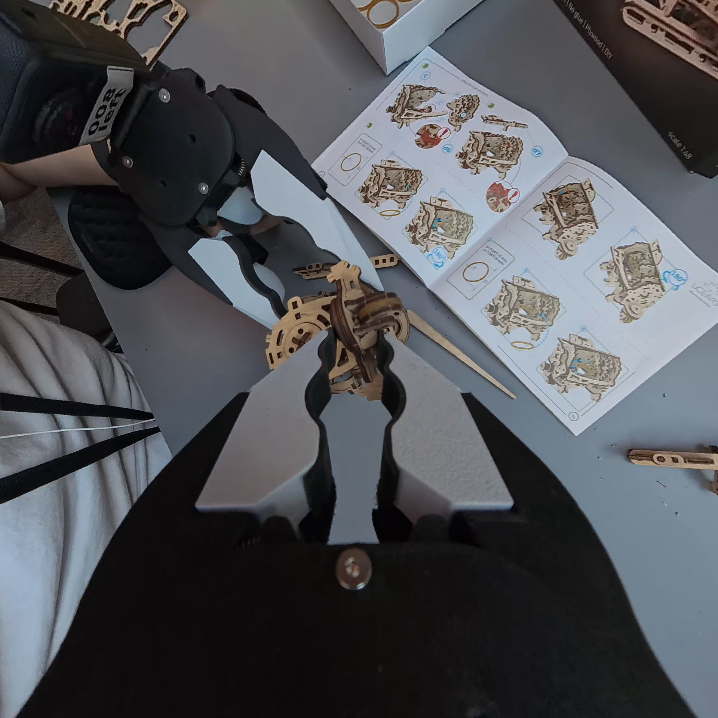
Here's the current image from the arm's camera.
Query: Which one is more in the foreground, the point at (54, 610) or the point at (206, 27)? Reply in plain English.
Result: That's the point at (54, 610).
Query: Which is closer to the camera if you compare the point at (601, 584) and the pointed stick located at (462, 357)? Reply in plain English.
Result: The point at (601, 584) is the nearer one.
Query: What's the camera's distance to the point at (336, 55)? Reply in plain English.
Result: That's 10.7 inches.
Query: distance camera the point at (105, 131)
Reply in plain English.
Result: Maybe 6.0 inches.
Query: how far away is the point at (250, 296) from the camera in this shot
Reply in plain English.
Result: The depth is 7.7 inches.
